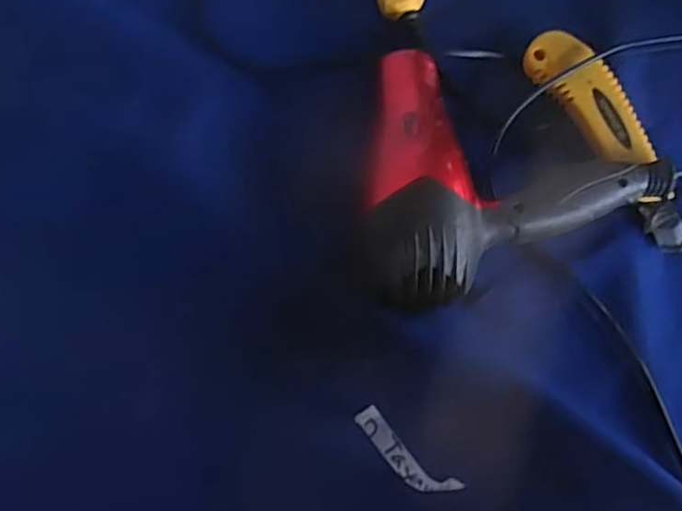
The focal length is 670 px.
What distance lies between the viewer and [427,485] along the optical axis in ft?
1.23

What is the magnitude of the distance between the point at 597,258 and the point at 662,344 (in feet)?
0.20

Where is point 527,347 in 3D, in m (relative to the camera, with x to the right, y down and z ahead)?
(0.108, 0.052, 0.396)

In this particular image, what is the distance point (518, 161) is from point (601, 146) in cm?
4.9

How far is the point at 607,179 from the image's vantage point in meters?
0.37

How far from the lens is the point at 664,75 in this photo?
1.357 feet

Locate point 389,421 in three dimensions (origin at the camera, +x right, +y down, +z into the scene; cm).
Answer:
(2.7, 9.3, 39.2)

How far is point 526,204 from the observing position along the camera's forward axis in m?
0.37

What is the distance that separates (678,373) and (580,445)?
72 mm

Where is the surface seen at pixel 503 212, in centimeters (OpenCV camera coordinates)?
(8.8, -2.4, 36.5)

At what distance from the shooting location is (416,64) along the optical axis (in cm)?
39.3

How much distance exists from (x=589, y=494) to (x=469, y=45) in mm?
274

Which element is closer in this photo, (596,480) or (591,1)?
(596,480)

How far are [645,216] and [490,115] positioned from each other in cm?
11.0

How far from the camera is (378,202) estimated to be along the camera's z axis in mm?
358

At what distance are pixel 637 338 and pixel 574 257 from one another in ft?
0.19

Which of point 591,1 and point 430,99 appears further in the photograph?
point 591,1

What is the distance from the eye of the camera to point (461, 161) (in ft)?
1.21

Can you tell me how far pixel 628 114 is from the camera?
1.318ft

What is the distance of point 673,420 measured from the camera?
0.39 metres
